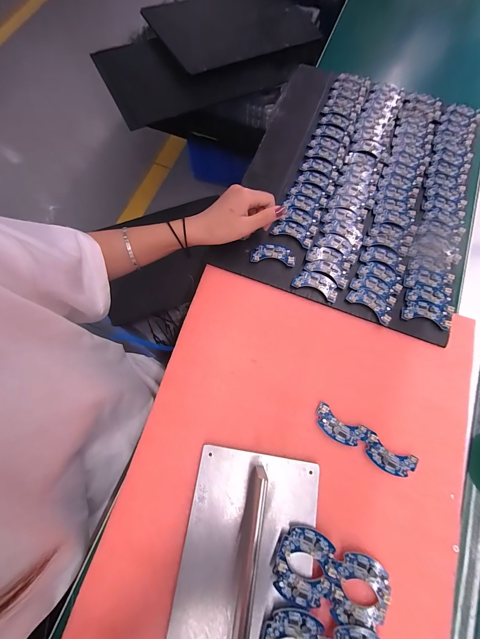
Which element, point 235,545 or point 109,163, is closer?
point 235,545

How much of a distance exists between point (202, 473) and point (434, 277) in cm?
41.7

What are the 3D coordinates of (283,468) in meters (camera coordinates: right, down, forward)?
(0.052, 0.177, 0.308)

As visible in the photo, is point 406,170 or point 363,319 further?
point 406,170

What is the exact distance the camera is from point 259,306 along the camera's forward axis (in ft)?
1.243

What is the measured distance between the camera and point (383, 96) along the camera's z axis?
0.497 meters

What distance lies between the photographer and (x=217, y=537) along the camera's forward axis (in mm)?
294

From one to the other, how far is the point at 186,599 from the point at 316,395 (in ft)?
0.876

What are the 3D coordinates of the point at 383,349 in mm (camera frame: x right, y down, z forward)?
(199, 42, 360)

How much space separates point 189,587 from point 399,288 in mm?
453

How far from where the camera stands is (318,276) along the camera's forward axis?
1.238 ft

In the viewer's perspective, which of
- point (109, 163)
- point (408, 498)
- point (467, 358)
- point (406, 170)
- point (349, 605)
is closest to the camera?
point (349, 605)

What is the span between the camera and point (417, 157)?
455mm

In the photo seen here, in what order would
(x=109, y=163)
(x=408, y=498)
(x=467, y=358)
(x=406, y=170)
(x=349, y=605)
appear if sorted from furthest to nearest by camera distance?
(x=109, y=163), (x=406, y=170), (x=467, y=358), (x=408, y=498), (x=349, y=605)

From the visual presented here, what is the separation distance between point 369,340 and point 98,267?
0.378 m

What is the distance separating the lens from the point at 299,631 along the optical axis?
0.258m

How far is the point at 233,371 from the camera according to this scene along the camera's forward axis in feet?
1.160

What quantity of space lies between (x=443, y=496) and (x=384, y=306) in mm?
240

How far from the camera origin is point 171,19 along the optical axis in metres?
0.872

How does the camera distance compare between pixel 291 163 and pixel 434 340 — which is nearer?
pixel 434 340

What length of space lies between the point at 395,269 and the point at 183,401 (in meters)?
0.356

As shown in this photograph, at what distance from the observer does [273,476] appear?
11.96 inches

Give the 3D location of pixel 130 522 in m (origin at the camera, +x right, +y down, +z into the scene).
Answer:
(-0.126, 0.234, 0.299)
